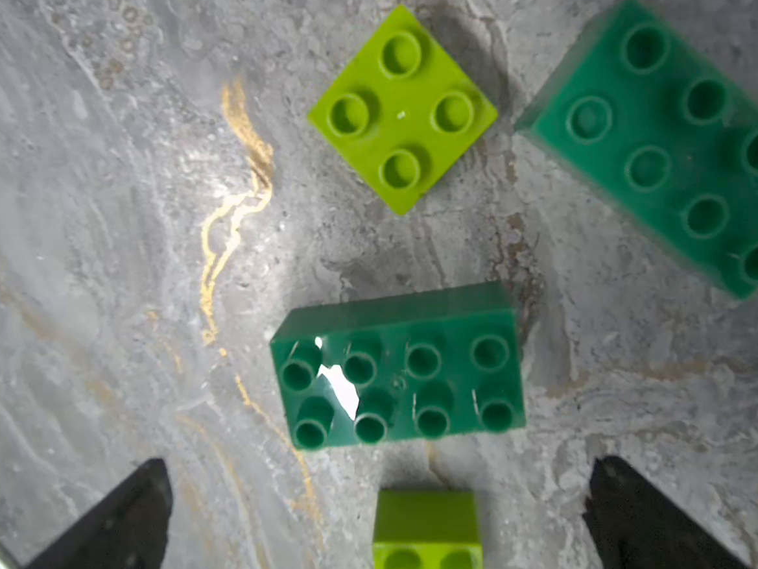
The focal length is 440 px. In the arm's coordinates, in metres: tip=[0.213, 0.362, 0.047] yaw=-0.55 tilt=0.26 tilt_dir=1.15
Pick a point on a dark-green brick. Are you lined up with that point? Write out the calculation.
Dark-green brick: at (399, 367)
Going straight down, the gripper lands at: (392, 439)
Offset right in the image ≈ 0.001 m
Offset up in the image ≈ 0.017 m
Image right, in the arm's axes = (cos(yaw), sin(yaw)) = (cos(-0.55), sin(-0.55)) = (0.853, -0.523)
Image up, in the arm's axes = (-sin(yaw), cos(yaw)) = (0.523, 0.853)
Move = offset right × image right + offset up × image up = 0.001 × (0.853, -0.523) + 0.017 × (0.523, 0.853) = (0.010, 0.014) m
Target = tip + move = (0.213, 0.362) + (0.010, 0.014) = (0.223, 0.376) m
Length of the move = √(0.010² + 0.014²) = 0.017 m
Lined up (within 0.02 m)? 0.017 < 0.02, so yes
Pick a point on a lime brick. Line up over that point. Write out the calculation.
Lime brick: at (426, 556)
Going straight down, the gripper lands at: (392, 439)
Offset right in the image ≈ 0.010 m
Offset up in the image ≈ -0.039 m
Image right, in the arm's axes = (cos(yaw), sin(yaw)) = (cos(-0.55), sin(-0.55)) = (0.853, -0.523)
Image up, in the arm's axes = (-sin(yaw), cos(yaw)) = (0.523, 0.853)
Move = offset right × image right + offset up × image up = 0.010 × (0.853, -0.523) + (-0.039) × (0.523, 0.853) = (-0.012, -0.038) m
Target = tip + move = (0.213, 0.362) + (-0.012, -0.038) = (0.201, 0.324) m
Length of the move = √((-0.012)² + (-0.038)²) = 0.040 m
Lined up already (within 0.02 m)? 0.040 ≥ 0.02, so no
